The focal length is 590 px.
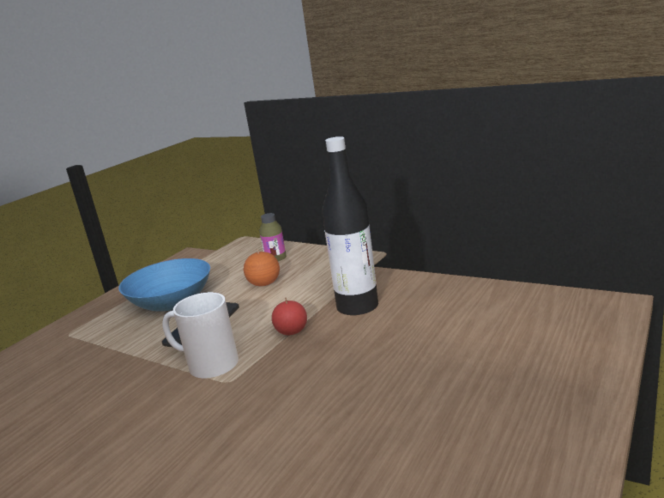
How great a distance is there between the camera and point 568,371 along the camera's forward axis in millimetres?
799

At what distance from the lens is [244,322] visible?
105.9cm

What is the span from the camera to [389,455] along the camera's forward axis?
2.290 ft

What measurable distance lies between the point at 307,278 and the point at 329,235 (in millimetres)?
230

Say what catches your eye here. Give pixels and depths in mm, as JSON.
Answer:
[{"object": "bowl", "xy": [166, 283], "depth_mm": 1233}, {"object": "bottle", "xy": [272, 236], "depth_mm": 1281}, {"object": "mug", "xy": [203, 334], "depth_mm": 879}]

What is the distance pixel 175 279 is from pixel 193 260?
55 millimetres

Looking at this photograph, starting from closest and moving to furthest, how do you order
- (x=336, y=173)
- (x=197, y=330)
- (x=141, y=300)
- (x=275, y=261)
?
(x=197, y=330), (x=336, y=173), (x=141, y=300), (x=275, y=261)

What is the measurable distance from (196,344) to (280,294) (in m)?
0.283

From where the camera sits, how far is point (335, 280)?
40.24 inches

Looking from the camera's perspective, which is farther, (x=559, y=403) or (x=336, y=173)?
(x=336, y=173)

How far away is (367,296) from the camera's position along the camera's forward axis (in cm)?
102.0

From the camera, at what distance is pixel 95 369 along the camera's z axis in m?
0.979

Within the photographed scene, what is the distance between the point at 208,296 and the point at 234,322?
139mm

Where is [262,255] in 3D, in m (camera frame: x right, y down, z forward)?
(-0.138, 0.013, 1.170)

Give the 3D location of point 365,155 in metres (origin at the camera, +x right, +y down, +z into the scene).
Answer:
(0.086, -0.236, 1.504)

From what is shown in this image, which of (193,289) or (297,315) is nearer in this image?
(297,315)

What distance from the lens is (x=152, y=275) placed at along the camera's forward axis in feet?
4.036

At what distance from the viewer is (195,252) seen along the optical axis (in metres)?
1.434
